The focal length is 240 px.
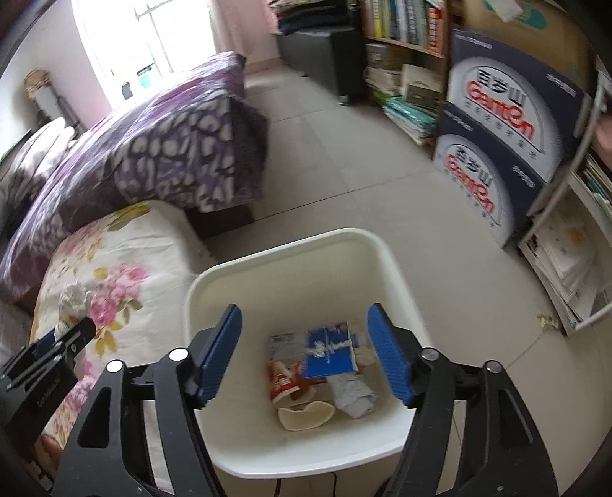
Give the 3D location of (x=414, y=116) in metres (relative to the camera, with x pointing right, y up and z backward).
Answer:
(0.347, 0.428, -0.609)

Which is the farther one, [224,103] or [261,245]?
[261,245]

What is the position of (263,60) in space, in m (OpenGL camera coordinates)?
(-0.413, 1.817, -1.698)

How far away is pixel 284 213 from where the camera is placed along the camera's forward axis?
644mm

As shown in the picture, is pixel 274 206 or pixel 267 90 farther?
pixel 267 90

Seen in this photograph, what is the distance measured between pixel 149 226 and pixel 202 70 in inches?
29.96

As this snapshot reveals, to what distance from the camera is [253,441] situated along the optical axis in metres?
0.209

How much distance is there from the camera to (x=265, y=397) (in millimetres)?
320

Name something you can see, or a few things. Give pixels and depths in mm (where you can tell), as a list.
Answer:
- grey crumpled scrap (354,394): 289 mm
- white bin (268,249)

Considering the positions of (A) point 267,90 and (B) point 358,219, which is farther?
(A) point 267,90

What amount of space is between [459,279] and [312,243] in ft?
1.344

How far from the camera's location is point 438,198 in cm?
58.9

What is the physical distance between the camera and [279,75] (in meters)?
1.507

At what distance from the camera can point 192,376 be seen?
64 millimetres

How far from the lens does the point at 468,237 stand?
1.667ft

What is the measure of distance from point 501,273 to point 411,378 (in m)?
0.586

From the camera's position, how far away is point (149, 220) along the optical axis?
1.177 ft

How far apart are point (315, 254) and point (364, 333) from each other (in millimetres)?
222
